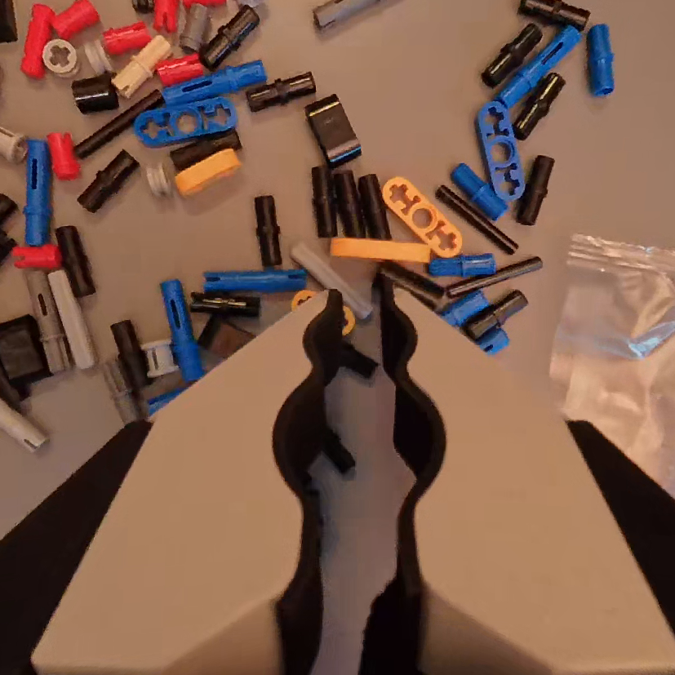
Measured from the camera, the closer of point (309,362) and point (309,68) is point (309,362).
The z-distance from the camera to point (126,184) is 15.8 cm.
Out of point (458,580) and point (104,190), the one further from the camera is point (104,190).
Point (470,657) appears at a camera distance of 6.8 cm.
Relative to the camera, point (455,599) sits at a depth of 6.8 cm.
